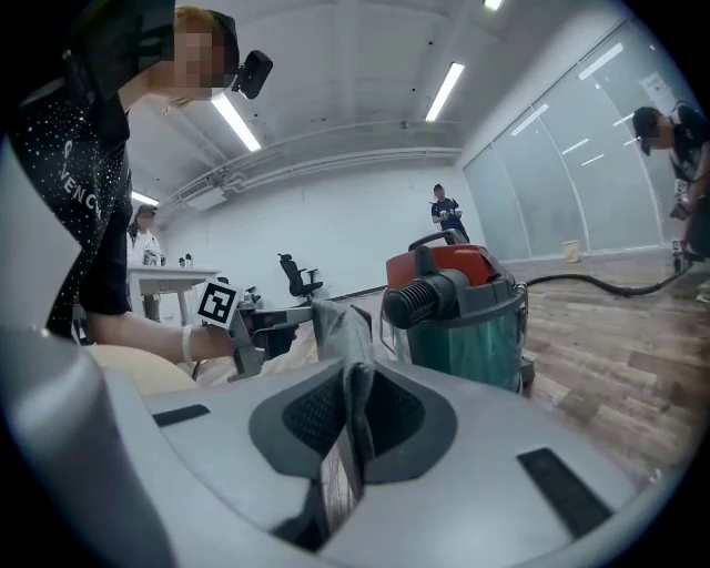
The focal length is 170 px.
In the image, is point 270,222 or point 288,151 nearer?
point 288,151

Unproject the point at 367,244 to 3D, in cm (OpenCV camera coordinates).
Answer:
(22.2, -72.7, 335.7)

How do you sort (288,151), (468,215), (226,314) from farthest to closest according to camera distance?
(468,215) → (288,151) → (226,314)

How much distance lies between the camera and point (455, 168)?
3.36 m

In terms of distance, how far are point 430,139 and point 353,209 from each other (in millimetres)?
2662

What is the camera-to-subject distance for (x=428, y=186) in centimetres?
338.9

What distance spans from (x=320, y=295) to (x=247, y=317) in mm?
3117

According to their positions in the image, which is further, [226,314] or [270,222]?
[270,222]

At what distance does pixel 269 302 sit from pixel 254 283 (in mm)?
529

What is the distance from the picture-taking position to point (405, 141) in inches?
122.80

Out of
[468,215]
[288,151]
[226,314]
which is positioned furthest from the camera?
[468,215]

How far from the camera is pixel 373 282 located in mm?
3375

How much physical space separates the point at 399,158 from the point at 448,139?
1.62m

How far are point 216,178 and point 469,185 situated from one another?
5594 millimetres

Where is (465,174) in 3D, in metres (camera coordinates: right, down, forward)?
(2.543, -2.478, 3.142)

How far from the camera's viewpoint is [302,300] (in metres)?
3.33

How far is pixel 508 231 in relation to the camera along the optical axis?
2509 millimetres

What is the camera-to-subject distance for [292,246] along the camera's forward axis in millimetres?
3316

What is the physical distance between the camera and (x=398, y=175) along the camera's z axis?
3383mm

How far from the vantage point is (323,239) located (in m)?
3.33

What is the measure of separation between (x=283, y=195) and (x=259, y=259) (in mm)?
1495

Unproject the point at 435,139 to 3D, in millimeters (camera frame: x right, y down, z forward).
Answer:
(1897, -3411, 3117)
